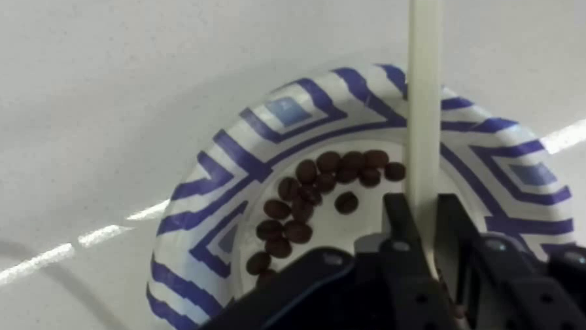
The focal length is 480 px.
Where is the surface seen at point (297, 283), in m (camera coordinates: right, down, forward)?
(0.001, 0.027, 0.110)

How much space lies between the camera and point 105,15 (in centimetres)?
17.7

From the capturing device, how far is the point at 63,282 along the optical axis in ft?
0.620

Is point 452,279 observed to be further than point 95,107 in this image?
No

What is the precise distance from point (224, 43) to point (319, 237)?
84 mm

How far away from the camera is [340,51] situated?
0.182m

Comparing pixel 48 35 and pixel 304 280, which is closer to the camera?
pixel 304 280

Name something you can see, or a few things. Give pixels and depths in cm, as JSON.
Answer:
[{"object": "patterned bowl", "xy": [526, 177], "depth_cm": 16.6}, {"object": "spoon", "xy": [425, 91], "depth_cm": 14.7}]

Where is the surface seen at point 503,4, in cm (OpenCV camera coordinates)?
(8.2, -6.3, 18.2)

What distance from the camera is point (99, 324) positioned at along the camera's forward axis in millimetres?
192

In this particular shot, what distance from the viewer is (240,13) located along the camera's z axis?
0.587 feet

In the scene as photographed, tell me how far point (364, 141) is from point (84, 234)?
0.111 metres

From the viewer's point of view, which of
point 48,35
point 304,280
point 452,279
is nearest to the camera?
point 304,280

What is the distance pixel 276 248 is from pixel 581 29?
151mm

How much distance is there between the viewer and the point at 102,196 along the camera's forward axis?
0.186 meters

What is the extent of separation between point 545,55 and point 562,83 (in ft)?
0.045

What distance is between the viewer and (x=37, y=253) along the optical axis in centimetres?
18.7

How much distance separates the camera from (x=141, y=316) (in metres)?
0.192
